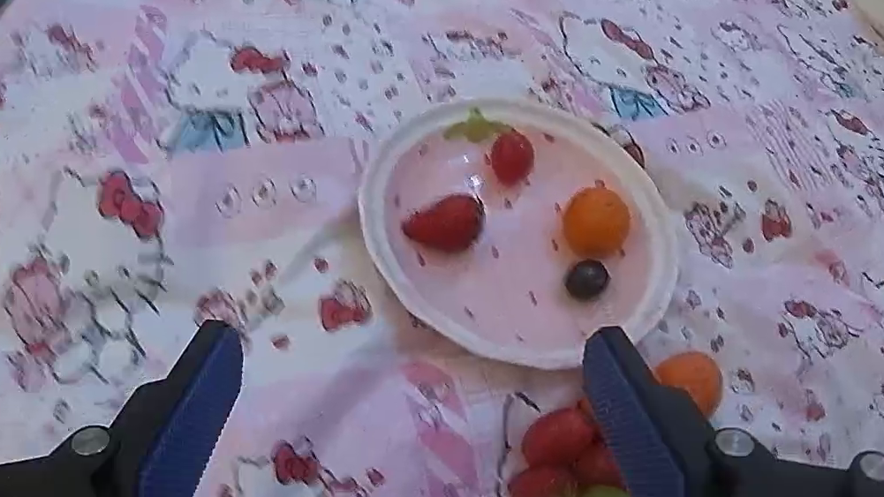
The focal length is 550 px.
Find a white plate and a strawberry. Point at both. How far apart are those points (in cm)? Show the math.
White plate: pixel (377, 232), depth ≈ 29.6 cm
Strawberry: pixel (445, 223), depth ≈ 30.7 cm
Difference in the image plane ≈ 3.8 cm
Depth difference = 30.7 − 29.6 = 1.1 cm
Straight-line distance = √(difference in the image plane² + depth difference²) = √(3.8² + 1.1²) = 4.0 cm
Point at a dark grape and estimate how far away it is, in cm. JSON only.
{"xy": [586, 278], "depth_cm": 30.3}
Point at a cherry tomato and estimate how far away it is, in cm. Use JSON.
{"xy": [511, 157], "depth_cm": 35.1}
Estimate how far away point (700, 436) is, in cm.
7.2
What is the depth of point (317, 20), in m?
0.43
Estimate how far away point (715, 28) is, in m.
0.51
